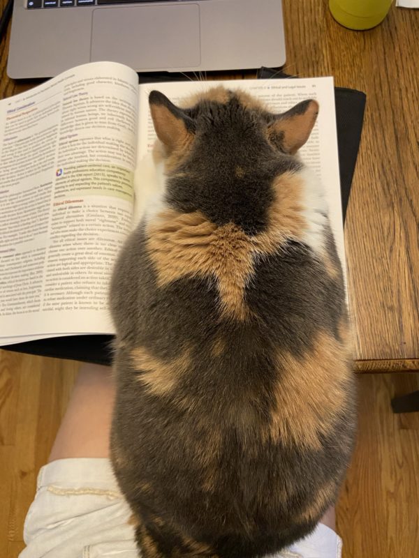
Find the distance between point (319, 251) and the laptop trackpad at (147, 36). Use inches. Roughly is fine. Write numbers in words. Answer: fourteen inches
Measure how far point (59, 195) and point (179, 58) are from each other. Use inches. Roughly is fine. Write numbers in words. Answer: nine inches
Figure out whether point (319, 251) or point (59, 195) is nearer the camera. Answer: point (319, 251)
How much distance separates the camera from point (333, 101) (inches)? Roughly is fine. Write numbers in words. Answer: twenty-nine inches
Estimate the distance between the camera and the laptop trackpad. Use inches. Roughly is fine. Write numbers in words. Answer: twenty-nine inches
